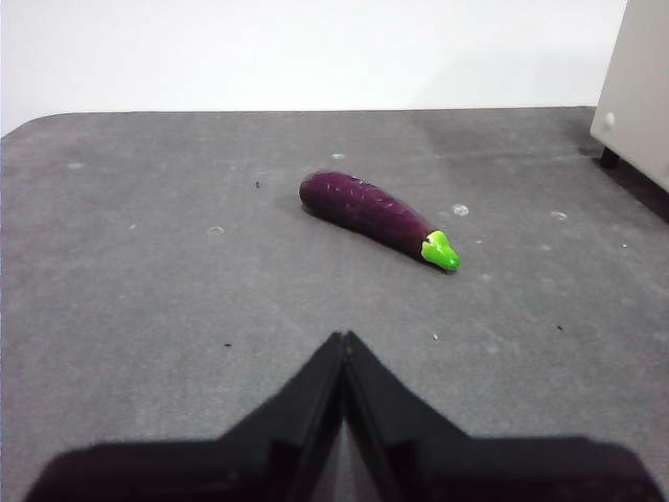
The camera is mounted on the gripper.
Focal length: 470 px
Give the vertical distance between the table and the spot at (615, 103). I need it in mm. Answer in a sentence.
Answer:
It's 75 millimeters up.
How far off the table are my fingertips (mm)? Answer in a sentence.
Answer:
The tips are 124 millimeters up.
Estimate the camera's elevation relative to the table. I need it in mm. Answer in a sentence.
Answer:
The camera is at 215 millimeters.
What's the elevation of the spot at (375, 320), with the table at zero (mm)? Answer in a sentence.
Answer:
It's 0 millimeters up.
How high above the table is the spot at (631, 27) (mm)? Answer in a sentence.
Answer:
It's 149 millimeters up.
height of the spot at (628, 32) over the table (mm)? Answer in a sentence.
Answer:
Its height is 143 millimeters.
